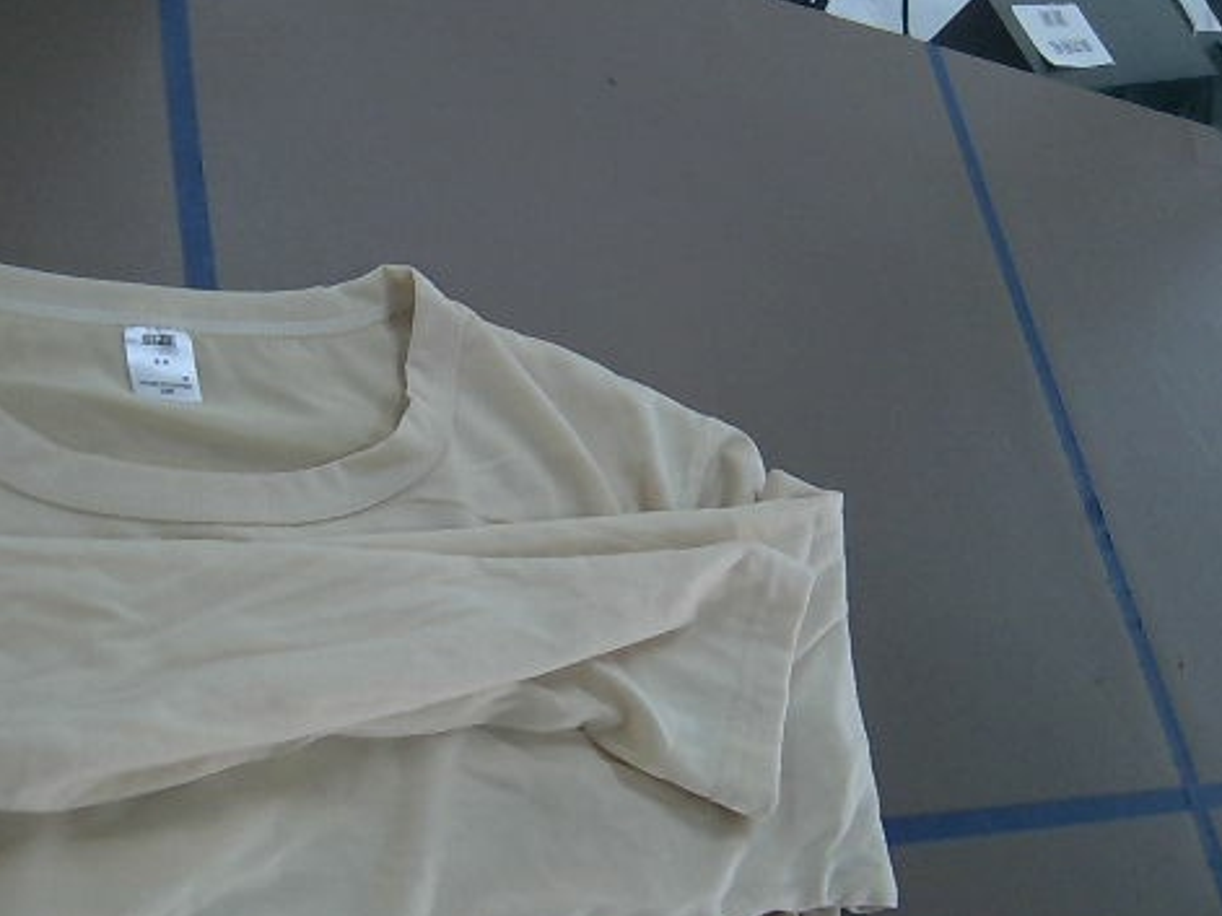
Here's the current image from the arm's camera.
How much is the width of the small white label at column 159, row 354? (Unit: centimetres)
2.0 cm
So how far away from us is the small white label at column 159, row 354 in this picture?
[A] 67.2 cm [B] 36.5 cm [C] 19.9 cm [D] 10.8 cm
[B] 36.5 cm
